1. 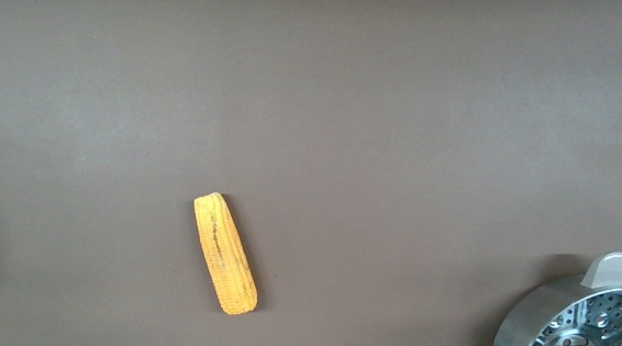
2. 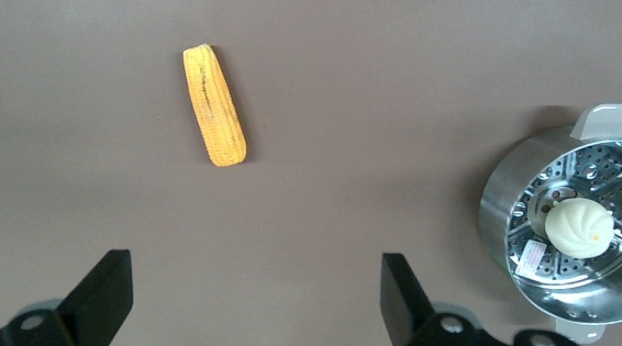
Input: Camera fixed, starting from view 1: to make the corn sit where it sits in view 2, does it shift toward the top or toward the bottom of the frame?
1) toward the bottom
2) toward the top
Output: 2
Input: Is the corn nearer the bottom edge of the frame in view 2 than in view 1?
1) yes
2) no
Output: 2
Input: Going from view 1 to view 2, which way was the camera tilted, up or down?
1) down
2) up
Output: 1
